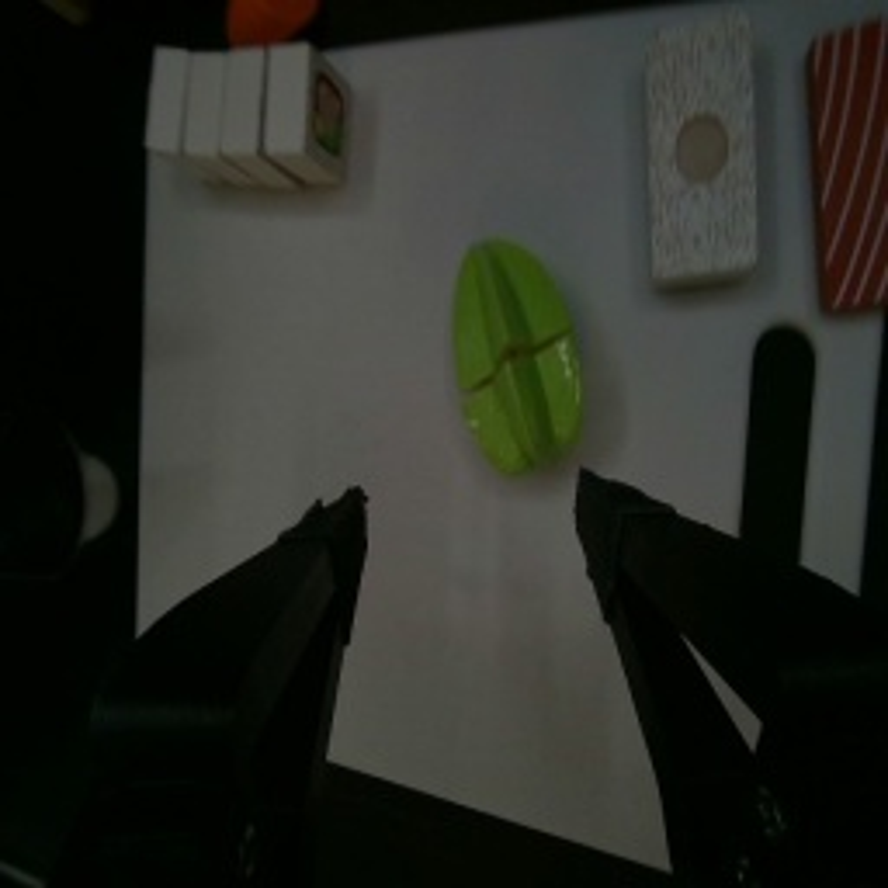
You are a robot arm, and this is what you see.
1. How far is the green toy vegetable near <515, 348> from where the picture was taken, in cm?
19.1 cm
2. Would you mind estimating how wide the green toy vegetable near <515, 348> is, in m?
0.044 m
